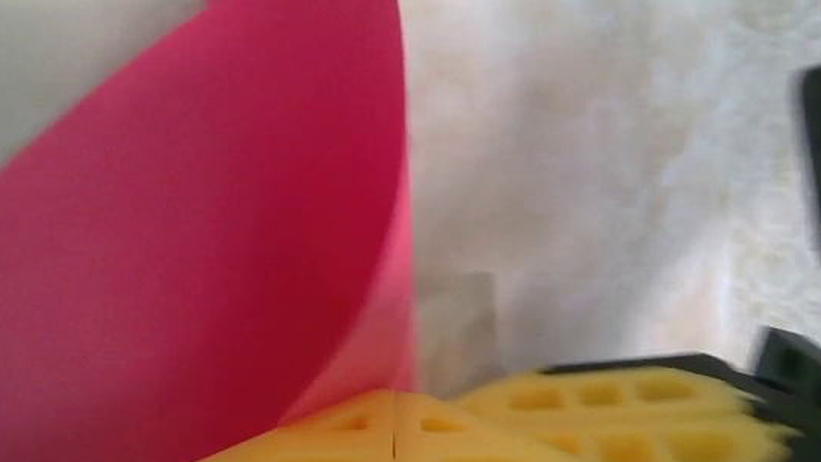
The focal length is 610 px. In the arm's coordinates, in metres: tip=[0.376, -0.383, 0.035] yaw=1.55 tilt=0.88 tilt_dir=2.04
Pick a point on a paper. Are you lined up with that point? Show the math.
Paper: at (185, 288)
Going straight down, the gripper lands at: (395, 421)
Offset right in the picture ~ -0.028 m
Offset up in the picture ~ 0.023 m
Picture right, in the arm's axes = (cos(yaw), sin(yaw)) = (cos(1.55), sin(1.55)) = (0.021, 1.000)
Picture up, in the arm's axes = (-sin(yaw), cos(yaw)) = (-1.000, 0.021)
Move = offset right * picture right + offset up * picture up = -0.028 * (0.021, 1.000) + 0.023 * (-1.000, 0.021) = (-0.024, -0.028) m
Target = tip + move = (0.376, -0.383) + (-0.024, -0.028) = (0.352, -0.411) m
Length of the move = sqrt((-0.024)**2 + (-0.028)**2) = 0.037 m
Lined up (within 0.02 m)? 0.037 >= 0.02, so no
